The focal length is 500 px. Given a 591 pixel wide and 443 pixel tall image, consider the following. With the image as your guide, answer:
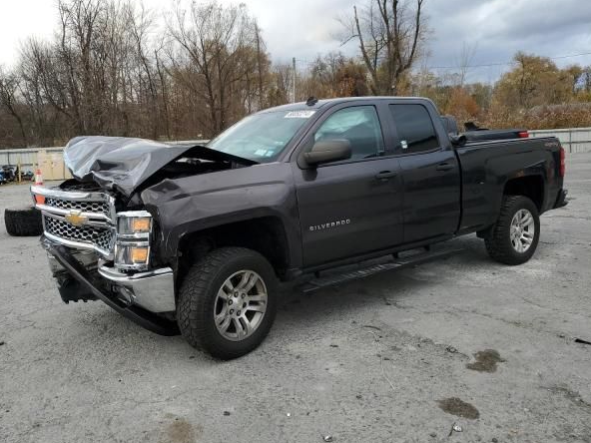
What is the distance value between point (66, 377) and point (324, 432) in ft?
6.31

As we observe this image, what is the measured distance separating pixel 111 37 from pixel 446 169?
92.5ft

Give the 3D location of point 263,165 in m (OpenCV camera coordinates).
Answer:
(-0.25, -0.43, 3.79)

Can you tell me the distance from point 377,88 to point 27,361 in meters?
35.2

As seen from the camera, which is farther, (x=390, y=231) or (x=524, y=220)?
(x=524, y=220)

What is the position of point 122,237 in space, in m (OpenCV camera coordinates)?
(-1.15, 0.11, 3.31)

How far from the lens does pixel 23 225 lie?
340 inches

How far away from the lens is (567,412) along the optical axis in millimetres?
2806

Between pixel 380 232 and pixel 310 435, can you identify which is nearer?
pixel 310 435

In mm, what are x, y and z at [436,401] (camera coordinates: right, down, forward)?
(849, 1082, 2987)

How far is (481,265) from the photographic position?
5.87m

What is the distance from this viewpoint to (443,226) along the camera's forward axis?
494 cm

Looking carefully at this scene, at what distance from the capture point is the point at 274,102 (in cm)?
3677

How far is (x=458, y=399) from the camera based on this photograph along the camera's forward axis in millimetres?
2997

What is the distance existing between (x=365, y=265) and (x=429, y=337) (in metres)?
0.84

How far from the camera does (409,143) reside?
476 centimetres

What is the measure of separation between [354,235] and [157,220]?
169 centimetres

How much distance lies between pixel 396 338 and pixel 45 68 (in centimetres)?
3609

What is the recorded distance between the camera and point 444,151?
4.99 metres

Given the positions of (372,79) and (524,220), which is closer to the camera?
(524,220)

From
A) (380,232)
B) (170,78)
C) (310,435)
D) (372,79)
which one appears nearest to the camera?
(310,435)

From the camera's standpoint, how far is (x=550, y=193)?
605 cm

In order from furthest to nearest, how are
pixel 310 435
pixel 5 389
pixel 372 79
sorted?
1. pixel 372 79
2. pixel 5 389
3. pixel 310 435
